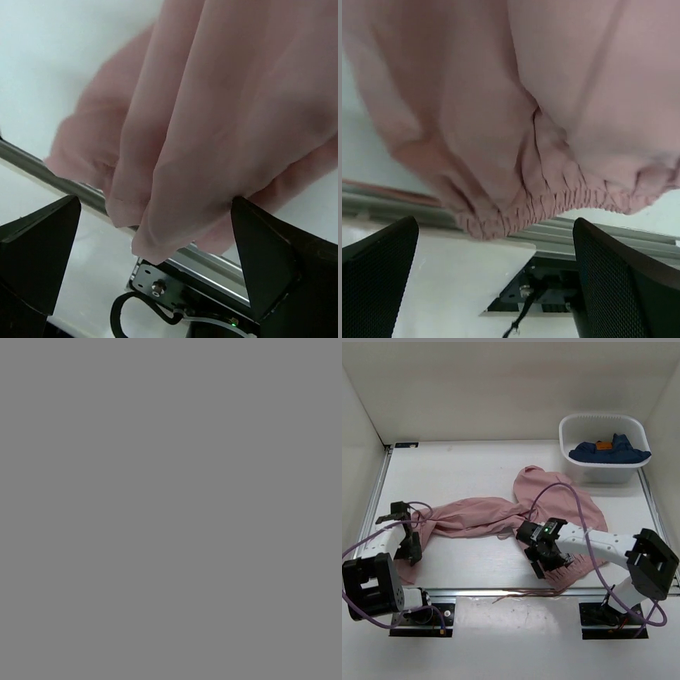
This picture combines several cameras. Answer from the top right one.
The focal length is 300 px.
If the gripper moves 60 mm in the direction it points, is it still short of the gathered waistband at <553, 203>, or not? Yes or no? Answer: no
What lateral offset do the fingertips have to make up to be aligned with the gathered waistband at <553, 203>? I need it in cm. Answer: 3.7 right
